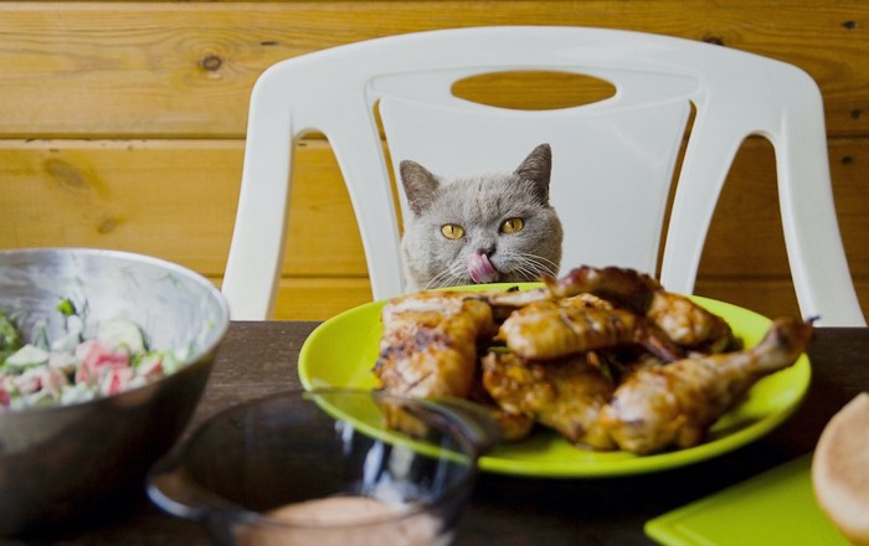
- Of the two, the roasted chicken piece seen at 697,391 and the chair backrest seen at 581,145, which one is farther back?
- The chair backrest, by depth.
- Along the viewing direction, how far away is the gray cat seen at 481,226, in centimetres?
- About 108 cm.
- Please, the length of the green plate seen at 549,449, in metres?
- About 0.26 m.
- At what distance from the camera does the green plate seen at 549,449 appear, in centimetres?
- The green plate seen at 549,449 sits about 72 cm away.
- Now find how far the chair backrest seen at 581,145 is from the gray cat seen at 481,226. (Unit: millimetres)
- About 108 mm apart.
